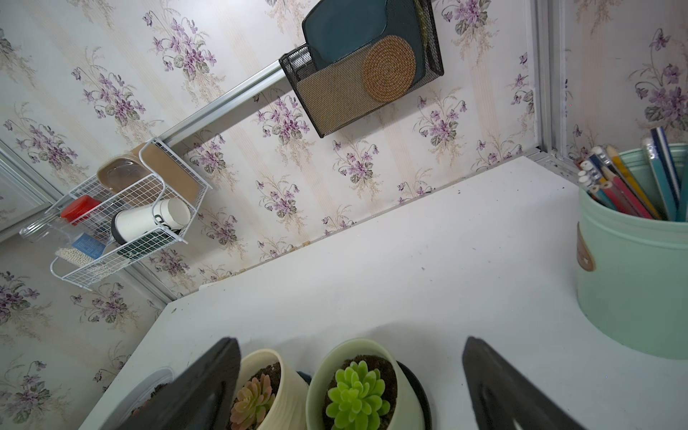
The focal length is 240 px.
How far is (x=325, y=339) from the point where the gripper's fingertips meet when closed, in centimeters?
35.6

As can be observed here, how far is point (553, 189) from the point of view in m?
0.444

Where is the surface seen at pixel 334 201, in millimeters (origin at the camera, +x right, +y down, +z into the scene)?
(-32, -32, 674)

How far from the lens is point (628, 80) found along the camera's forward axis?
1.252ft

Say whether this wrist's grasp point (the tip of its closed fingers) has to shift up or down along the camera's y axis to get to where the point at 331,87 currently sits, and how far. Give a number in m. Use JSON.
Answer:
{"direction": "up", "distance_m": 0.270}

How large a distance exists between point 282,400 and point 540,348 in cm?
29.6

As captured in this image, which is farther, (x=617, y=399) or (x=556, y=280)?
(x=556, y=280)

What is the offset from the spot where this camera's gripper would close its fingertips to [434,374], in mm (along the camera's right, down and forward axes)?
(110, 138, 208)

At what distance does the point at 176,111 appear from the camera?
571 mm

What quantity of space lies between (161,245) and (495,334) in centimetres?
62.7

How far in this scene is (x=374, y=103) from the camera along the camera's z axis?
18.70 inches

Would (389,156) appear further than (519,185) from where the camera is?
Yes

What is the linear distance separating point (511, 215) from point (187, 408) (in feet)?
1.675

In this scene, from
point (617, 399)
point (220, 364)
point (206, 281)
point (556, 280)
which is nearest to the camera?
point (220, 364)

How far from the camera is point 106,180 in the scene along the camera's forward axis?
51.1 cm

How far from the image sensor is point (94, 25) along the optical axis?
49.4cm

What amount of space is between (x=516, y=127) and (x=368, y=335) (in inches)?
22.05

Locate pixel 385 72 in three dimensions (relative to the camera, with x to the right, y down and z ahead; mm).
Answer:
(72, -240, 440)

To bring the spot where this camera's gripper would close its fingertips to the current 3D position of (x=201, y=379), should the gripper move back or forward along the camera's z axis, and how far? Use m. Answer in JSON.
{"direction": "back", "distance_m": 0.017}

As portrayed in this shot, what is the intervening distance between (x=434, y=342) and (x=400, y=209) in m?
0.332

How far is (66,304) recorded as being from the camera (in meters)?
0.622

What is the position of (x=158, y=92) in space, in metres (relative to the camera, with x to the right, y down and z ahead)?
(-0.432, -0.260, 0.552)

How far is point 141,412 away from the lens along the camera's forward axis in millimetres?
65

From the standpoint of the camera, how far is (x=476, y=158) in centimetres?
61.3

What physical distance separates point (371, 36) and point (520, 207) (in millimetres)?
390

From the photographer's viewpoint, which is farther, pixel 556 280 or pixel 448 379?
pixel 556 280

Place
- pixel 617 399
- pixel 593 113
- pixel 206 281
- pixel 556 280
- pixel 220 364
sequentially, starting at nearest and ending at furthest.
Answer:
pixel 220 364, pixel 617 399, pixel 556 280, pixel 593 113, pixel 206 281
